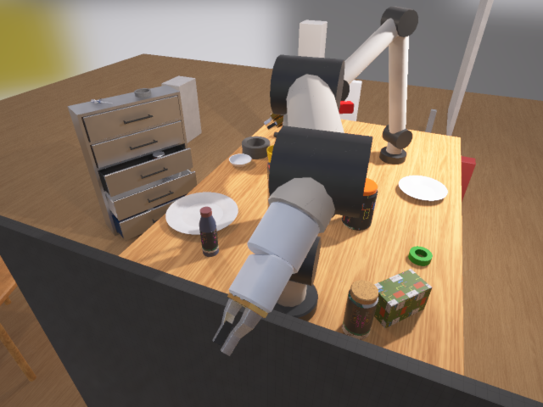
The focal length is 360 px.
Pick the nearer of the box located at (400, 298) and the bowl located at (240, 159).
The nearer one is the box.

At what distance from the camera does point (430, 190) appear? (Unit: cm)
125.9 centimeters, roughly.

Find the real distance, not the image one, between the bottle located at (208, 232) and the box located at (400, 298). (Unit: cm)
Looks like 48.6 centimeters.

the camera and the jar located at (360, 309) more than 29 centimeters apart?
yes

